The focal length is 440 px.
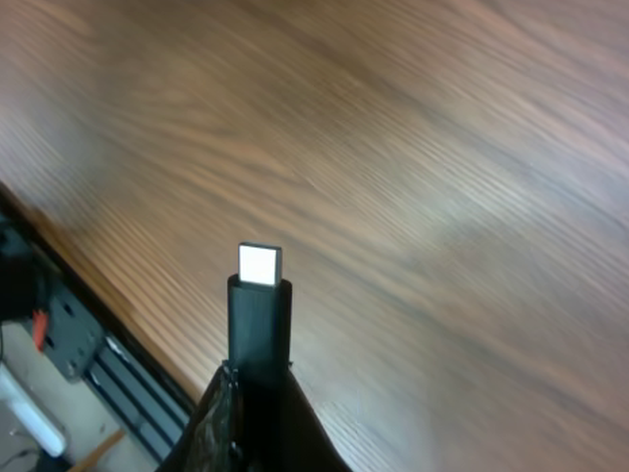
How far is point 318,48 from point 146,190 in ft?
0.62

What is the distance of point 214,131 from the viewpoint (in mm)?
356

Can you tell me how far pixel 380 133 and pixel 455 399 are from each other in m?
0.18

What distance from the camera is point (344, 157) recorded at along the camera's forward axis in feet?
1.05

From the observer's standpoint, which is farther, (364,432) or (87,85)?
(87,85)

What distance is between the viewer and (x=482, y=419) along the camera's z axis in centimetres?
29.3

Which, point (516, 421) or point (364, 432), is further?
point (364, 432)

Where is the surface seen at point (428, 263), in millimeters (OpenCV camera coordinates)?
(75, 18, 302)

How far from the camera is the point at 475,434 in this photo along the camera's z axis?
29.4 cm

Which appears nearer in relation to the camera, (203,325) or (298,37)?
(298,37)

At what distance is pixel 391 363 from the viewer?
1.020 feet

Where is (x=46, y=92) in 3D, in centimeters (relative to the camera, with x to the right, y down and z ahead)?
(-27.5, -14.8, 42.0)

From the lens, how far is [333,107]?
0.32 meters

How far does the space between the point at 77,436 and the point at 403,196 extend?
1486mm

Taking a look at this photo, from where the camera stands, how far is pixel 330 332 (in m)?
0.33

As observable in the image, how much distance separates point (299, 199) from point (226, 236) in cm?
6.9

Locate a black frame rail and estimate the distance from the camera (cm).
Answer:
(69, 327), 37.3 cm

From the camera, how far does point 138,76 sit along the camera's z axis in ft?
1.25
